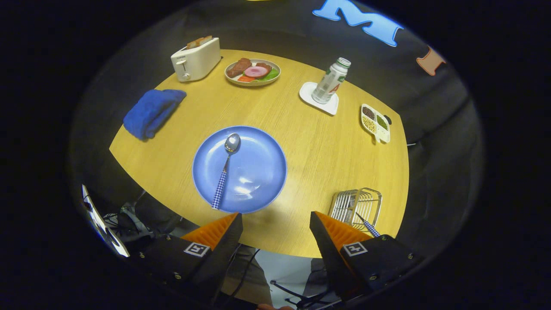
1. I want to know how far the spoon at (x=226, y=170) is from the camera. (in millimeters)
approximately 280 millimeters
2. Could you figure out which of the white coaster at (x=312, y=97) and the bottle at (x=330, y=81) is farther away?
the white coaster
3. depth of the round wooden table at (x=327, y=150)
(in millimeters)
approximately 356 millimeters
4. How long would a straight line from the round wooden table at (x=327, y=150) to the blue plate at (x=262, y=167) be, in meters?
approximately 0.177 meters
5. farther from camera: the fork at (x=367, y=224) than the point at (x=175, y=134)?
no
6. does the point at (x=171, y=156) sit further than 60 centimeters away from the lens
no
